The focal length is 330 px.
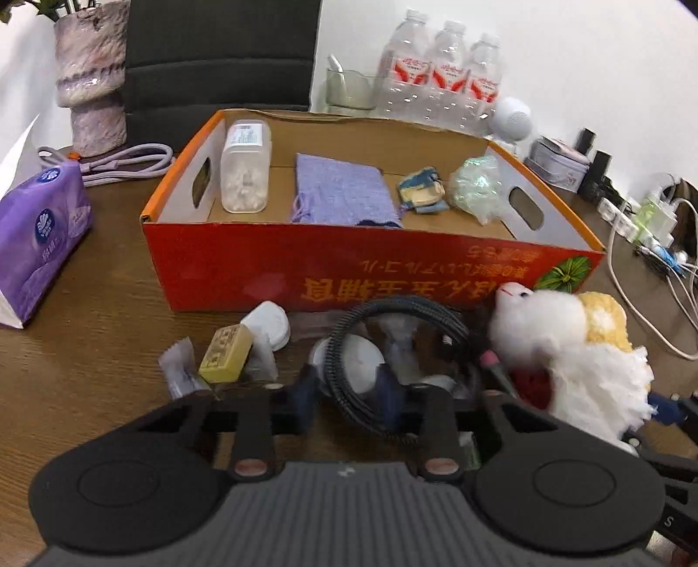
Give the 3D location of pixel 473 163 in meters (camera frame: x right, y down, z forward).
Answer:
(0.132, -0.136, 0.308)

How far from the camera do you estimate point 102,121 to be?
0.324 meters

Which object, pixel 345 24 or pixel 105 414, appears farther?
pixel 345 24

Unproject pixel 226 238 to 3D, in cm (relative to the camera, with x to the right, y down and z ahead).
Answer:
(-5.9, -2.6, 14.9)

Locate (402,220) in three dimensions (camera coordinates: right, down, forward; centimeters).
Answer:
(5.0, -6.8, 29.9)

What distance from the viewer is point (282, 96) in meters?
0.350

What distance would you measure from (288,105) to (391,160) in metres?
0.152

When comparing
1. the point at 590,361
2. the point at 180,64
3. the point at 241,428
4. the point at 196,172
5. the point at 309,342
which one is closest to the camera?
the point at 241,428

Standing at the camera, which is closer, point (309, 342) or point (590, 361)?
point (590, 361)

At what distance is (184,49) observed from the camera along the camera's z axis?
10.92 inches

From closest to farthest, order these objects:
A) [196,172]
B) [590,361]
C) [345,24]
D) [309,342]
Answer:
[590,361] < [309,342] < [196,172] < [345,24]

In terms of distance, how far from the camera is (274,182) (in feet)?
1.031

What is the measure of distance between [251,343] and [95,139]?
1.450ft

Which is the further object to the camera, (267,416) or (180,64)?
(180,64)

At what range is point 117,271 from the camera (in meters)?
0.206

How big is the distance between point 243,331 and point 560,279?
22.4 cm

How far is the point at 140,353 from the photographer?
6.52 inches

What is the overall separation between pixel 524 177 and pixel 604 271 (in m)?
0.172

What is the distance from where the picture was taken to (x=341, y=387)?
14.4 centimetres

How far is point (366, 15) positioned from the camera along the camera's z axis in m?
0.357

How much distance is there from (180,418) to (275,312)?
0.109 m

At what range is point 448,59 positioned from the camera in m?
0.383

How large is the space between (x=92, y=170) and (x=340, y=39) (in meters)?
0.402
